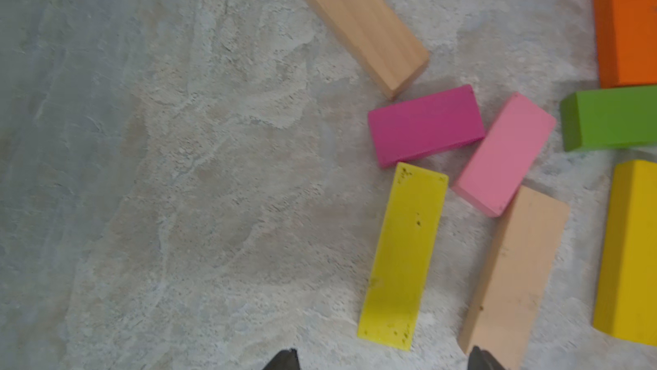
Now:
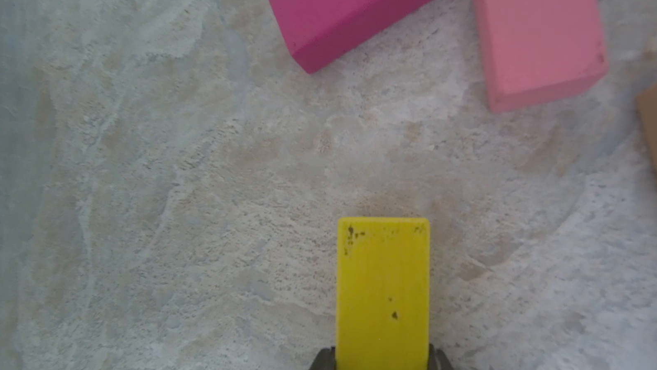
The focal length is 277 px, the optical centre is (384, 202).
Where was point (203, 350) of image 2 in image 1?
[265, 348]
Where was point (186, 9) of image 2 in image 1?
[291, 95]
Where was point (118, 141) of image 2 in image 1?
[211, 177]
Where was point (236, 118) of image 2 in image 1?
[320, 184]
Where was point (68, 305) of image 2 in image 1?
[132, 302]
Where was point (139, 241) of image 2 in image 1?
[218, 259]
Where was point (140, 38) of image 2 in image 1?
[246, 103]
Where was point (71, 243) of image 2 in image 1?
[145, 250]
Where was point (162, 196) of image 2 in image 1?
[247, 227]
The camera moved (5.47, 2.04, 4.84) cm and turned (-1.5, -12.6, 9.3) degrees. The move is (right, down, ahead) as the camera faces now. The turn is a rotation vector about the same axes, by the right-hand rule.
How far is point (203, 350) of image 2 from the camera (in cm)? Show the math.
Same point in image 1: (265, 348)
Lens distortion: small, but non-square pixels can throw off triangulation
Depth ≈ 11.0 cm
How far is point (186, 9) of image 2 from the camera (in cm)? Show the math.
Same point in image 1: (291, 95)
Lens distortion: small, but non-square pixels can throw off triangulation
Depth ≈ 11.3 cm
